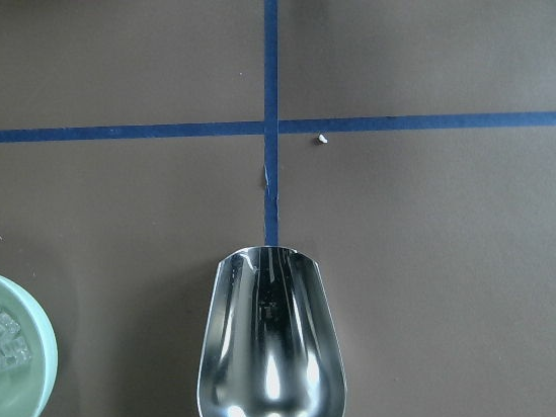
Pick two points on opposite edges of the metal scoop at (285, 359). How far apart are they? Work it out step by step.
True size ≈ 9.5 cm
Opposite edges: (201, 359), (340, 359)
Apparent size = 340 - 201 = 139 px
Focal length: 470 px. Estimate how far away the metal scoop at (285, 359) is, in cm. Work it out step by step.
Distance from the camera = focal length × true size / apparent size = 470 × 9.5 / 139 = 32.1 cm
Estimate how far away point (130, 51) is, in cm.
36.7
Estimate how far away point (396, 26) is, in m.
0.349
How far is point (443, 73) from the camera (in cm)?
34.5
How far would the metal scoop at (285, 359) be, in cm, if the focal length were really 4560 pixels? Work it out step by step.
Distance from the camera = focal length × true size / apparent size = 4560 × 9.5 / 139 = 311.7 cm
